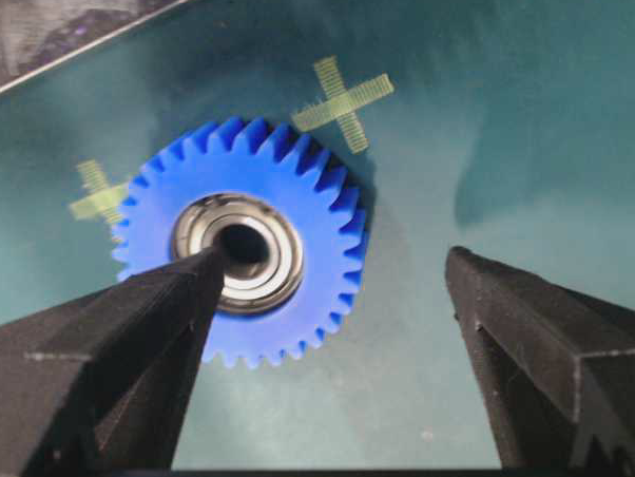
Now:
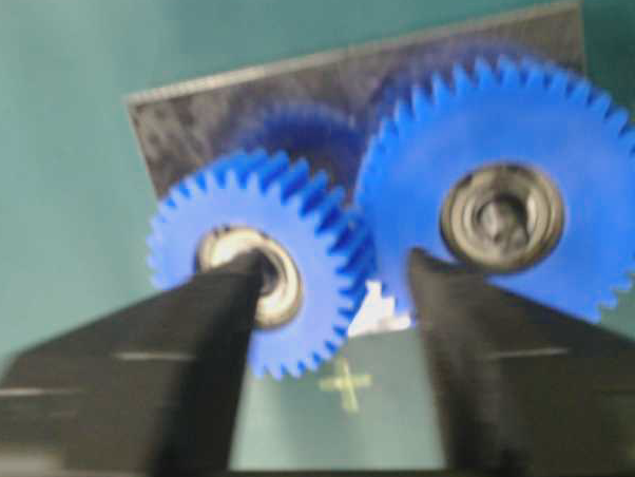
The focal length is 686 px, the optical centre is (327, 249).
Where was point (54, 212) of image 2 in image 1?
out of view
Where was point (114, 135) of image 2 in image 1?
out of view
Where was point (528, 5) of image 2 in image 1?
out of view
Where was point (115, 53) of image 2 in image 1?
out of view
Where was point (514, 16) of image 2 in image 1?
out of view
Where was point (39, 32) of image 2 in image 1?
out of view
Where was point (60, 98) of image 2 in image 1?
out of view
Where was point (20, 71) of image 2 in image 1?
out of view
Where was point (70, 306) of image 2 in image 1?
out of view
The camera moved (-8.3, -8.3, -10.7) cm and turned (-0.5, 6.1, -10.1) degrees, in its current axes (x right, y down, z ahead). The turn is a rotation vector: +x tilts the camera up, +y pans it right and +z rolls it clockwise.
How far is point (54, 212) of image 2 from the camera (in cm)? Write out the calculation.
Match in image 1: out of view, so can't triangulate
Depth by eye ~ 26.7 cm
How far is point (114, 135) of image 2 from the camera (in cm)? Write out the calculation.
Match in image 1: out of view, so can't triangulate
Depth by eye ~ 25.3 cm
